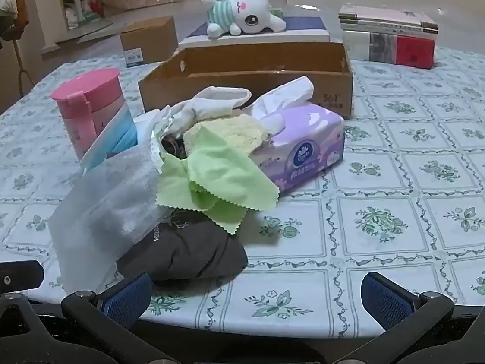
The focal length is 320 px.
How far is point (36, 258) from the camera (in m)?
0.30
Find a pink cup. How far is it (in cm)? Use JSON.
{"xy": [88, 100], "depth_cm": 30.9}
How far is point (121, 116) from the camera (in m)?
0.35
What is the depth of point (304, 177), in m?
0.35
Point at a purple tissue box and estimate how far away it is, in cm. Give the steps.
Pixel: (308, 145)
Endpoints: (280, 110), (317, 172)
Apparent size = sqrt((317 - 280)**2 + (172 - 110)**2) = 72 px
Real size ~ 7.9 cm
Depth = focal length * real size / apparent size = 320 * 7.9 / 72 = 35.1 cm
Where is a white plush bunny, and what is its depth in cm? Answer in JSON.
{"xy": [246, 12], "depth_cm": 64.8}
